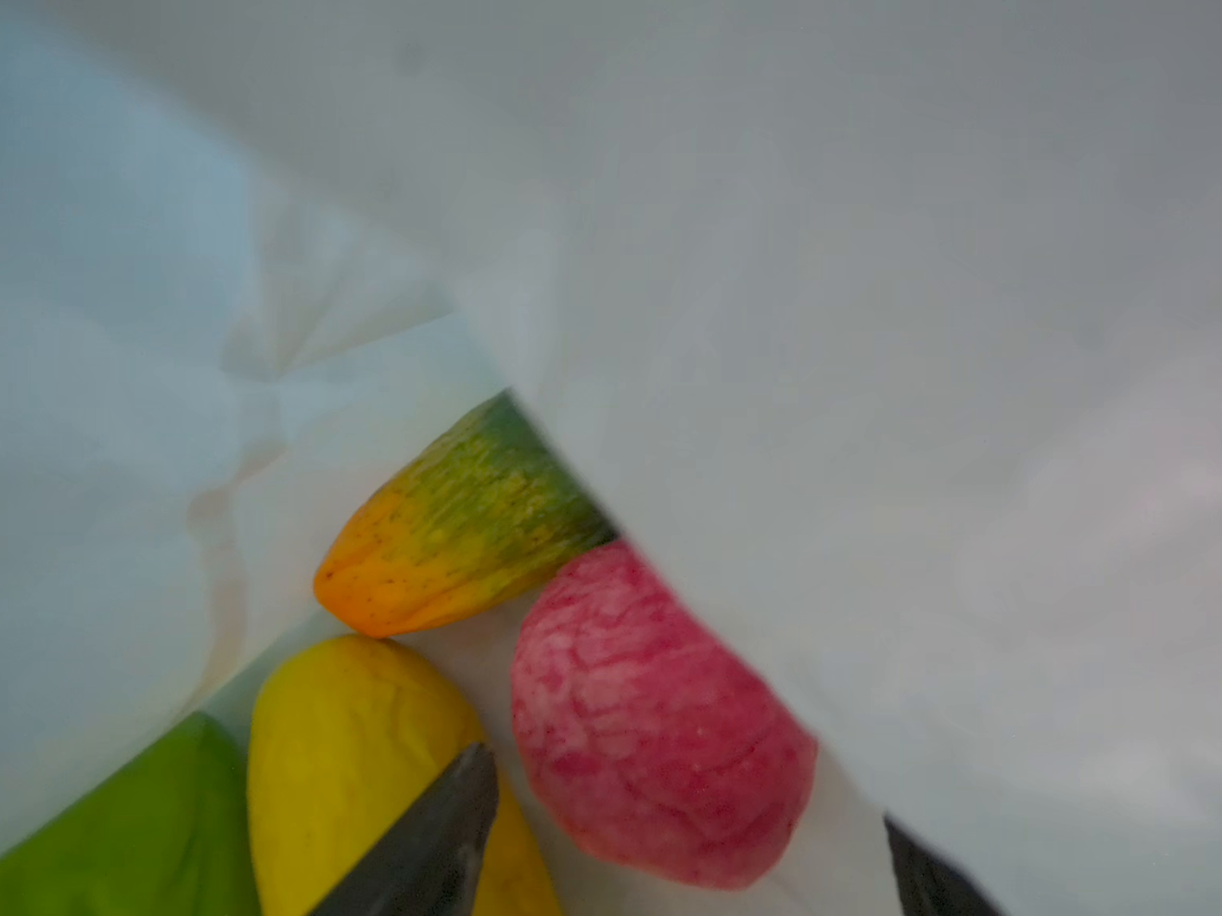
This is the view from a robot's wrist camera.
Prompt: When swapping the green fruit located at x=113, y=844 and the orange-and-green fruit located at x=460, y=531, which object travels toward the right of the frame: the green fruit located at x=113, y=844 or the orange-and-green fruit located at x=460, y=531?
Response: the green fruit

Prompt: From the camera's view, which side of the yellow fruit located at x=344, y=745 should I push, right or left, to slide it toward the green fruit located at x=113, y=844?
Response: right

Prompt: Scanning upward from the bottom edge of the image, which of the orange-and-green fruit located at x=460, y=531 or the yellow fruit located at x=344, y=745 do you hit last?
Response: the orange-and-green fruit

